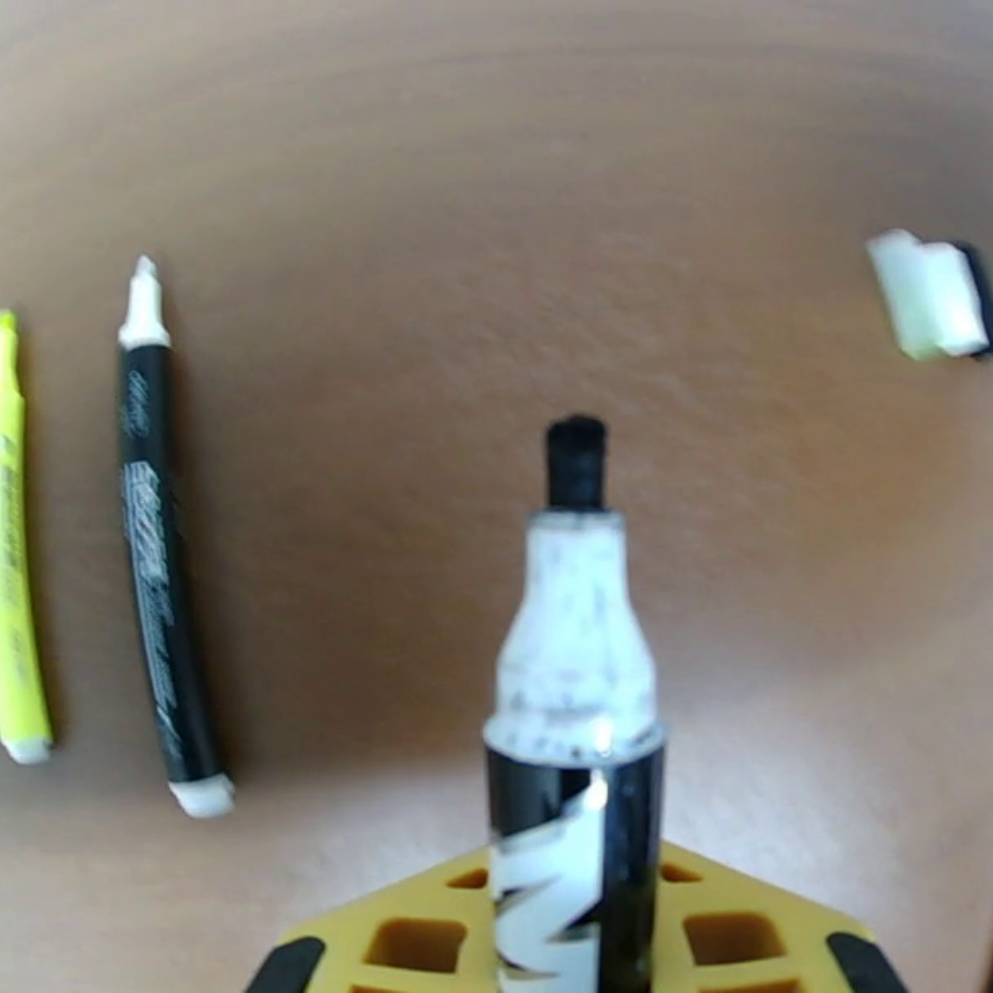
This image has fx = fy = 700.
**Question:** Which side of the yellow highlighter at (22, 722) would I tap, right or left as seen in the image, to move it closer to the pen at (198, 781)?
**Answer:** Left

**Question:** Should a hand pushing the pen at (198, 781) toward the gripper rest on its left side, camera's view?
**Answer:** Yes

